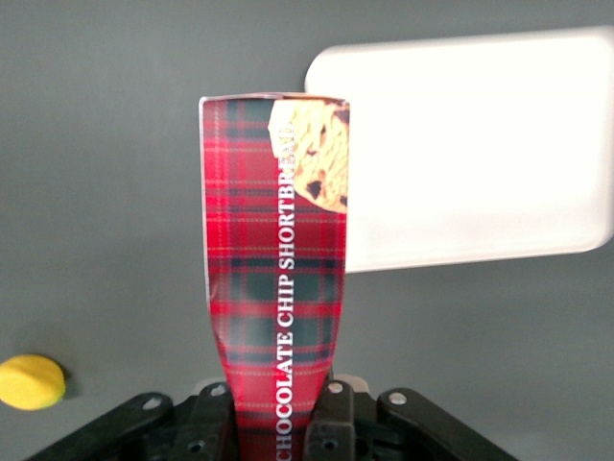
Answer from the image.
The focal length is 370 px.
* **distance from camera to the red cookie box at (275, 278):** 10.4 centimeters
* **the point at (173, 117) distance from lens:** 42.7 centimeters
* **distance camera to the point at (345, 56):** 41.6 centimeters
* **dist the red cookie box at (275, 278) to the point at (360, 429):** 4.9 centimeters
* **the point at (360, 429) depth:** 10.5 centimeters
* **nearest pick (the point at (399, 87), the point at (188, 425)):** the point at (188, 425)
* **the point at (399, 113) depth from viewpoint:** 43.0 centimeters
* **the point at (104, 98) depth value:** 42.1 centimeters
